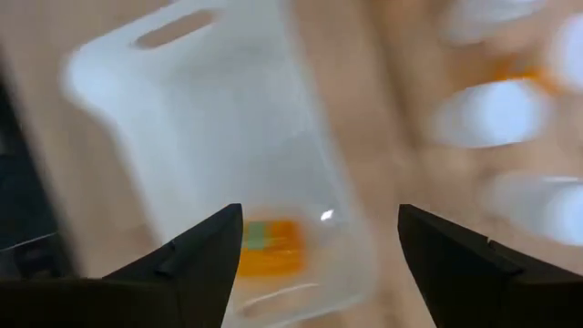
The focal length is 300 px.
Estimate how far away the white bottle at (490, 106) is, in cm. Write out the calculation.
Actual size ≈ 4.1 cm
Endpoints: (488, 83), (495, 144)
Apparent size = √((495 - 488)² + (144 - 83)²) = 61 px
Distance = focal length × actual size / apparent size = 300 × 4.1 / 61 = 20.2 cm
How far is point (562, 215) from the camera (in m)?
0.193
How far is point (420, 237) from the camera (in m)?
0.090
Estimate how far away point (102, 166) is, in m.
0.264
